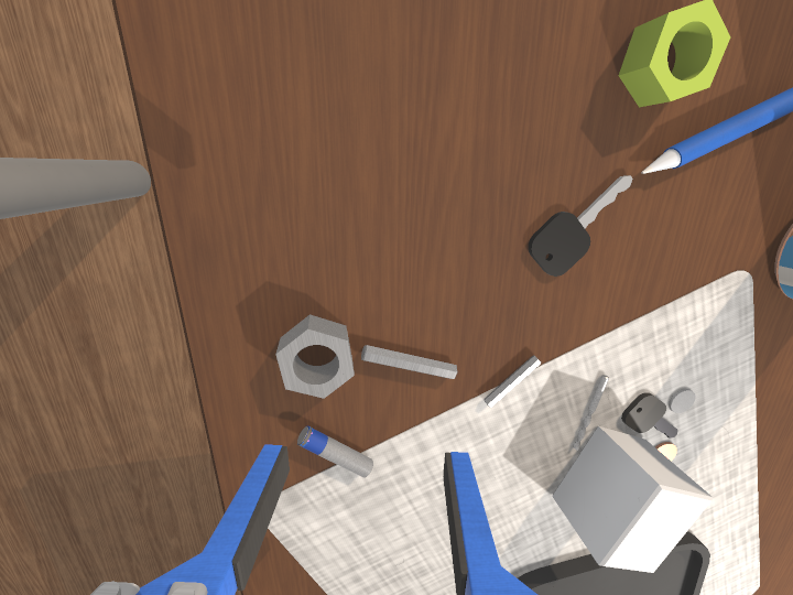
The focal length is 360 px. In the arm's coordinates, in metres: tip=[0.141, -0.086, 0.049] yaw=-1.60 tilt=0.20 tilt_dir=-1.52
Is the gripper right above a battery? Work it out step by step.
Battery: at (335, 452)
Where the gripper would land: (351, 347)
Offset right in the picture ~ -0.010 m
Offset up in the picture ~ -0.056 m
Picture right, in the arm's axes = (cos(yaw), sin(yaw)) = (cos(-1.60), sin(-1.60)) = (-0.029, -1.000)
Picture up, in the arm's axes = (-sin(yaw), cos(yaw)) = (1.000, -0.029)
Move = offset right * picture right + offset up * picture up = -0.010 * (-0.029, -1.000) + (-0.056) * (1.000, -0.029) = (-0.056, 0.012) m
Target = tip + move = (0.141, -0.086) + (-0.056, 0.012) = (0.085, -0.074) m
Length of the move = sqrt((-0.056)**2 + 0.012**2) = 0.057 m
Lined up (within 0.02 m)? 0.057 >= 0.02, so no
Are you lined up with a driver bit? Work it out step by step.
Driver bit: at (409, 361)
Where the gripper would land: (351, 347)
Offset right in the picture ~ 0.029 m
Offset up in the picture ~ -0.006 m
Picture right, in the arm's axes = (cos(yaw), sin(yaw)) = (cos(-1.60), sin(-1.60)) = (-0.029, -1.000)
Picture up, in the arm's axes = (-sin(yaw), cos(yaw)) = (1.000, -0.029)
Move = offset right * picture right + offset up * picture up = 0.029 * (-0.029, -1.000) + (-0.006) * (1.000, -0.029) = (-0.007, -0.029) m
Target = tip + move = (0.141, -0.086) + (-0.007, -0.029) = (0.134, -0.115) m
Length of the move = sqrt((-0.007)**2 + (-0.029)**2) = 0.030 m
Lined up (within 0.02 m)? 0.030 >= 0.02, so no
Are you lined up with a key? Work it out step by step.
Key: at (569, 234)
Where the gripper would land: (351, 347)
Offset right in the picture ~ 0.109 m
Offset up in the picture ~ 0.057 m
Picture right, in the arm's axes = (cos(yaw), sin(yaw)) = (cos(-1.60), sin(-1.60)) = (-0.029, -1.000)
Picture up, in the arm's axes = (-sin(yaw), cos(yaw)) = (1.000, -0.029)
Move = offset right * picture right + offset up * picture up = 0.109 * (-0.029, -1.000) + 0.057 * (1.000, -0.029) = (0.054, -0.111) m
Target = tip + move = (0.141, -0.086) + (0.054, -0.111) = (0.195, -0.197) m
Length of the move = sqrt(0.054**2 + (-0.111)**2) = 0.123 m
Lined up (within 0.02 m)? 0.123 >= 0.02, so no
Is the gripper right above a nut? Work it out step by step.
Nut: at (310, 374)
Where the gripper would land: (351, 347)
Offset right in the picture ~ -0.021 m
Offset up in the picture ~ -0.009 m
Picture right, in the arm's axes = (cos(yaw), sin(yaw)) = (cos(-1.60), sin(-1.60)) = (-0.029, -1.000)
Picture up, in the arm's axes = (-sin(yaw), cos(yaw)) = (1.000, -0.029)
Move = offset right * picture right + offset up * picture up = -0.021 * (-0.029, -1.000) + (-0.009) * (1.000, -0.029) = (-0.008, 0.021) m
Target = tip + move = (0.141, -0.086) + (-0.008, 0.021) = (0.133, -0.065) m
Length of the move = sqrt((-0.008)**2 + 0.021**2) = 0.022 m
Lined up (within 0.02 m)? 0.022 >= 0.02, so no
